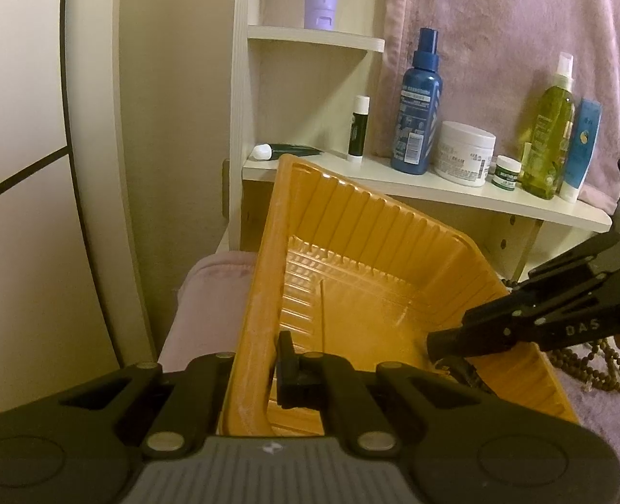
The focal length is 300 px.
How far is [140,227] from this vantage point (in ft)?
1.310

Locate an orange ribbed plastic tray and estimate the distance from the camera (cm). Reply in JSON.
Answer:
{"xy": [378, 254], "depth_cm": 29.6}

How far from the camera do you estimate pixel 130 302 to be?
1.215 feet

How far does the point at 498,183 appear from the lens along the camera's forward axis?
1.092ft

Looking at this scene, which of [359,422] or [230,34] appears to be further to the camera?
[230,34]

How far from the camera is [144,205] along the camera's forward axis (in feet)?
1.266

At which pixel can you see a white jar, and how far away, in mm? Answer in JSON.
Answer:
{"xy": [464, 153], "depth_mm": 301}

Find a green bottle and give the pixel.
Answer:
(549, 133)

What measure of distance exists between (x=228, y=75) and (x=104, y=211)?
0.681 feet

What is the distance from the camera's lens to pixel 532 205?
0.308 metres

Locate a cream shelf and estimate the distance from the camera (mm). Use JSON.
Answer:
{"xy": [450, 187], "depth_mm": 317}

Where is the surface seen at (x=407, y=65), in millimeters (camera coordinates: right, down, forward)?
(112, -204, 305)

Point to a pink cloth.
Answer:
(522, 18)

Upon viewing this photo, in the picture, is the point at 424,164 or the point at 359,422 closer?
the point at 359,422

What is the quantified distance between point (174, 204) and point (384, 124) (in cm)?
27.6

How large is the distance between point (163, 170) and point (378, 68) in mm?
283

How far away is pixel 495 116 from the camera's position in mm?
324

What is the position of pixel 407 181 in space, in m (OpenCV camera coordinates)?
(0.101, -0.071, 0.315)

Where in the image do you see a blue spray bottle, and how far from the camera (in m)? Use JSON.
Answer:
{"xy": [419, 105], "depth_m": 0.293}

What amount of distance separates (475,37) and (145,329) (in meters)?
0.561

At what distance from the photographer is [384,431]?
0.057m

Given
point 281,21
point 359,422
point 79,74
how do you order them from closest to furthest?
point 359,422 → point 79,74 → point 281,21

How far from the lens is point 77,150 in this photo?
0.890 feet
